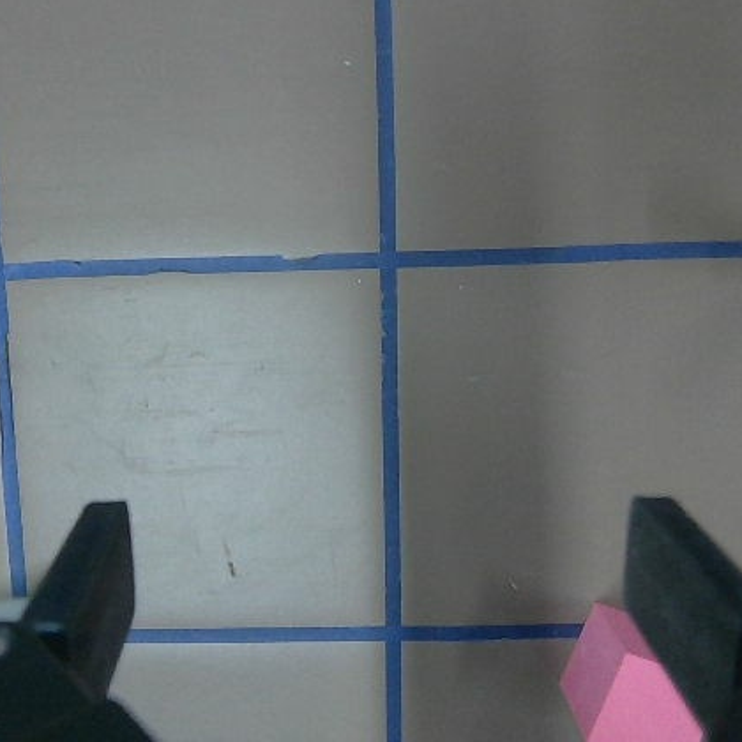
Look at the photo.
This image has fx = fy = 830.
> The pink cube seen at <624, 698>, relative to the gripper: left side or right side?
Right.
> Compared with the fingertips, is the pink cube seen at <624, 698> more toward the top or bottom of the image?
Bottom.
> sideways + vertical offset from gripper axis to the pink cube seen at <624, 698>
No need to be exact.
15 cm right, 23 cm down.
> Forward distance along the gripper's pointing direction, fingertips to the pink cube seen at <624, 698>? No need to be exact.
26 cm.
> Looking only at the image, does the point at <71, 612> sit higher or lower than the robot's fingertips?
Lower.
